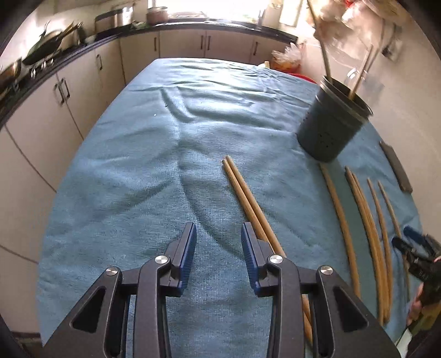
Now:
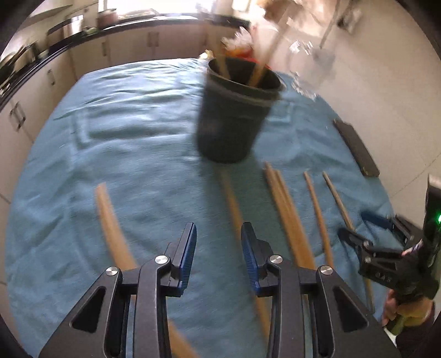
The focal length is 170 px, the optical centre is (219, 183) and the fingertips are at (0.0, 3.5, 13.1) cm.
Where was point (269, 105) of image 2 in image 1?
[362, 121]
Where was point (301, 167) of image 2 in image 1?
[365, 175]
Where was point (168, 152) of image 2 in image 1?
[279, 143]
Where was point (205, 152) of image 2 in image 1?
[308, 149]
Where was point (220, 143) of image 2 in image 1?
[326, 143]
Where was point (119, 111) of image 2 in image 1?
[218, 98]
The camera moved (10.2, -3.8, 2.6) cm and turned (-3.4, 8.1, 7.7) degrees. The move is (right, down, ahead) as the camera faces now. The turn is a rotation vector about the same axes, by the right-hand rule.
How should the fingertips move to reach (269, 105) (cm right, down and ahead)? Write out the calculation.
Same point in image 1: (362, 121)
Lens distortion: too large to triangulate
Depth ≈ 13.3 cm
Right of the camera ≈ 4.4 cm
Down from the camera ≈ -6.8 cm
From the fingertips = (right, down, depth) − fingertips = (4.4, -6.8, 13.3) − (0.0, 3.5, 13.1) = (4.4, -10.3, 0.2) cm
Is that point where the fingertips would close? no
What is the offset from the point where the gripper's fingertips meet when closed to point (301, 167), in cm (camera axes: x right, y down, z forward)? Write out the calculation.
Same point in image 1: (365, 175)
Lens distortion: too large to triangulate
Depth ≈ 21.9 cm
Right of the camera ≈ 11.5 cm
Down from the camera ≈ -2.2 cm
From the fingertips = (right, down, depth) − fingertips = (11.5, -2.2, 21.9) − (0.0, 3.5, 13.1) = (11.5, -5.7, 8.8) cm
Is that point where the fingertips would close? no
